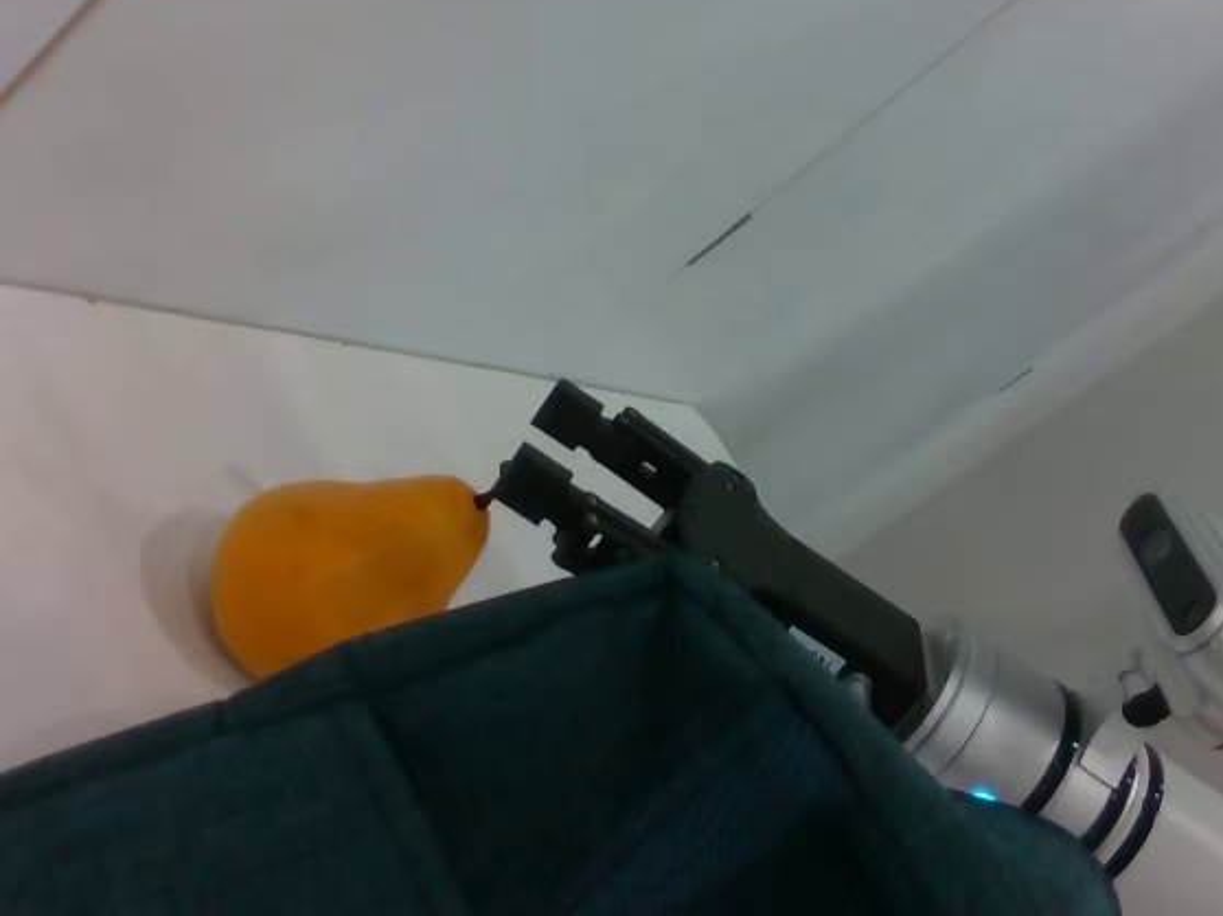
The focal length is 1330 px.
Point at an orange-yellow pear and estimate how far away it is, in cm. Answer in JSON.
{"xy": [347, 566], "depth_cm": 39.3}
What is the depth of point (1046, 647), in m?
1.565
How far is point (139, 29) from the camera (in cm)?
36.5
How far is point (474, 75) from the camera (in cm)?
45.6
